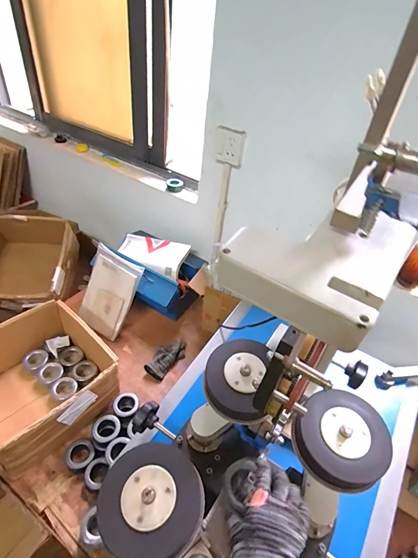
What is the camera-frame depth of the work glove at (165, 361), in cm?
104.3
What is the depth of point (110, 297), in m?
1.072
